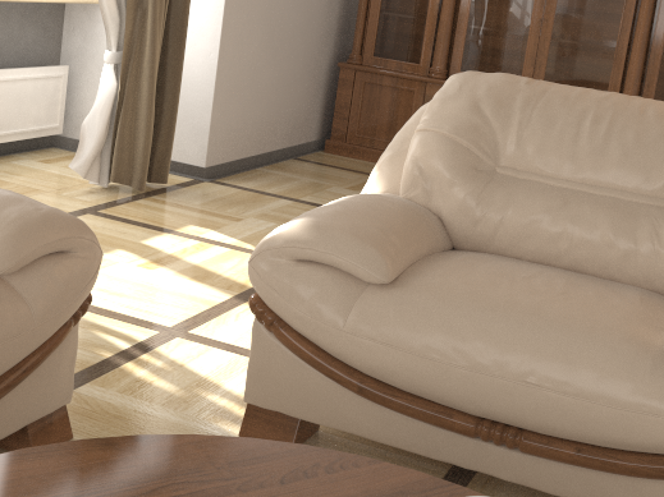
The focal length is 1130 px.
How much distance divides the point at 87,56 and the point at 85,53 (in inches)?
1.0

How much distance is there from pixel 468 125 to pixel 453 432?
871 millimetres

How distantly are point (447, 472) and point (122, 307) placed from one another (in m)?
1.29

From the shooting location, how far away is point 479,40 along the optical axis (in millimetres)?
6368

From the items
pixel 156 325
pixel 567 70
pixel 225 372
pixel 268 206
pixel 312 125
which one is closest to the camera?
pixel 225 372

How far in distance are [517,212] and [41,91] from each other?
327 centimetres

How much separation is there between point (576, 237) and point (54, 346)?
4.27 feet

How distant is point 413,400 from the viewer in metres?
2.58

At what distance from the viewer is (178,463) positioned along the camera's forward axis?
5.64 feet

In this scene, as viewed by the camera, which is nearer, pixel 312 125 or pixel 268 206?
pixel 268 206

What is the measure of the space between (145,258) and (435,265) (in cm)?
167

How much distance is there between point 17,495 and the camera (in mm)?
1562

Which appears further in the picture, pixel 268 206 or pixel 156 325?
pixel 268 206

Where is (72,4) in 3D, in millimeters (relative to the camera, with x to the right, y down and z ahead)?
(-1316, -1236, 5668)

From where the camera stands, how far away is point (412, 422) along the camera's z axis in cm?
261

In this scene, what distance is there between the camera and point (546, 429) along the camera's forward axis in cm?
246

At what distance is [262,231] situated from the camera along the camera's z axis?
15.5 ft

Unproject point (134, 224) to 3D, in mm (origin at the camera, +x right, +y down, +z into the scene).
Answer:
(-791, -99, 4564)

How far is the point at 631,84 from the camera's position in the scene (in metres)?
6.06

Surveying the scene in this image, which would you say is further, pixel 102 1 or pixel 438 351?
pixel 102 1

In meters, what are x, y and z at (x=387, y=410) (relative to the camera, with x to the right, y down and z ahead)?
(0.13, 0.37, 2.63)

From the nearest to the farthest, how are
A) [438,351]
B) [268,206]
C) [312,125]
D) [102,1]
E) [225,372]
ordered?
[438,351] < [225,372] < [102,1] < [268,206] < [312,125]

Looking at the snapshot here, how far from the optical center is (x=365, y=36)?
21.7 ft
